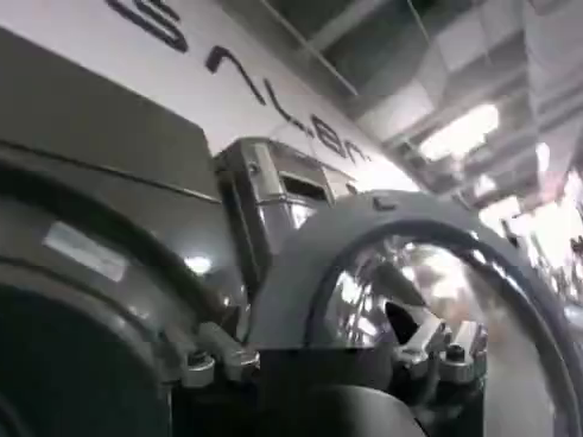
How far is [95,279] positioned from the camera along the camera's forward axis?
1.186ft

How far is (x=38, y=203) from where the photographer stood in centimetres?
35.6

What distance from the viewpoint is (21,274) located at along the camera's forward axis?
316 mm

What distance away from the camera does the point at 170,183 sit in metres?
0.498

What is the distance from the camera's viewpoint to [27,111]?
381 millimetres

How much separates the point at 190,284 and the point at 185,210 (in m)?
0.112

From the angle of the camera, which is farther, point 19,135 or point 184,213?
point 184,213

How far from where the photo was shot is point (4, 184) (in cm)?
33.7

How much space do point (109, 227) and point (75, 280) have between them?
6.8 centimetres

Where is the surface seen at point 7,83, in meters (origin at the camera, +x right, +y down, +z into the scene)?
(-0.271, -0.129, 0.379)

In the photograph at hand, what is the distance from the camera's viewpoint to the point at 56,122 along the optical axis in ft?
1.315

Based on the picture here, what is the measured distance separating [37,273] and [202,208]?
0.231 metres

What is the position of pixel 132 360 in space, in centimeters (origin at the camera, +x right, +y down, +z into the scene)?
(-14.1, 12.6, 34.7)

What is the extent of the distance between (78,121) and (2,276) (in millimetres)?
191

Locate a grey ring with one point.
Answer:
(429, 297)

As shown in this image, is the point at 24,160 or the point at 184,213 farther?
the point at 184,213

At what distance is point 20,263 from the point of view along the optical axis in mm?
322
